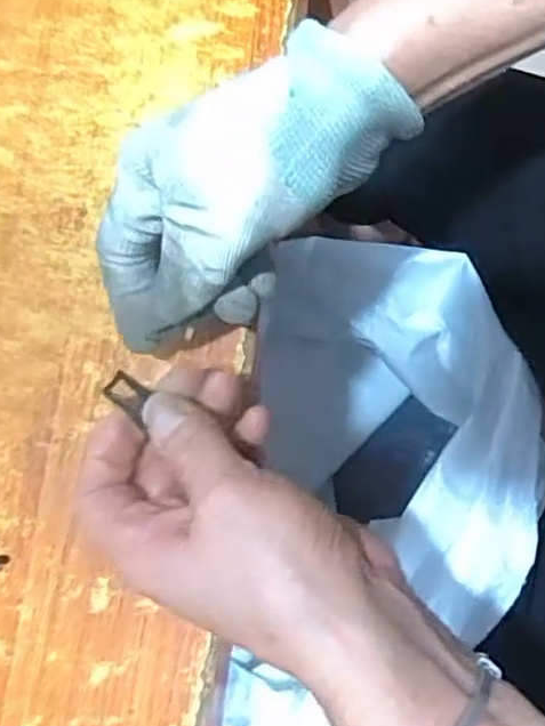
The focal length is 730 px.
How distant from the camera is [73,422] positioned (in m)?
0.366

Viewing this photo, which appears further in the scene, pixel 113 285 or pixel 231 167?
pixel 113 285

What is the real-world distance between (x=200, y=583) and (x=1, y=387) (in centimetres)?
17.0

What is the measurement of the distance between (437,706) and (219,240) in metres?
0.173

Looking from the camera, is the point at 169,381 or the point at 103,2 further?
the point at 103,2

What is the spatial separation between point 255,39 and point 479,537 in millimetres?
292

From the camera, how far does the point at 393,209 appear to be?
0.485m

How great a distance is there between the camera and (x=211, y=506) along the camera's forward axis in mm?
261

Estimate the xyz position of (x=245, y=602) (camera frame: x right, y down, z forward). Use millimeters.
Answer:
(-7, 76, 249)

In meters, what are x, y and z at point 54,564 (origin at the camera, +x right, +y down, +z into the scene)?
(-0.094, 0.088, 0.359)

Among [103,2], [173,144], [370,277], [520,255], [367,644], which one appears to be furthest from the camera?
[370,277]

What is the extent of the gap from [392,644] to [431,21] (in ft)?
0.685

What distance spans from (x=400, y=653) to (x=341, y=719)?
0.026 meters

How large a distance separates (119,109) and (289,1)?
106mm

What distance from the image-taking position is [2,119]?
397 millimetres

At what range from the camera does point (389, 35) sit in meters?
0.239

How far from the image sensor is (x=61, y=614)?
1.163 ft

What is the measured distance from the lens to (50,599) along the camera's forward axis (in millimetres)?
356

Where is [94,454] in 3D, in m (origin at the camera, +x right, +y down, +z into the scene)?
(-0.067, 0.035, 0.308)

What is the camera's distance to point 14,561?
14.28 inches

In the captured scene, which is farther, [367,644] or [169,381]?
[169,381]

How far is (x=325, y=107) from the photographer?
24.5cm

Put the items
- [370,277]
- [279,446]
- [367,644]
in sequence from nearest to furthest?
[367,644], [370,277], [279,446]
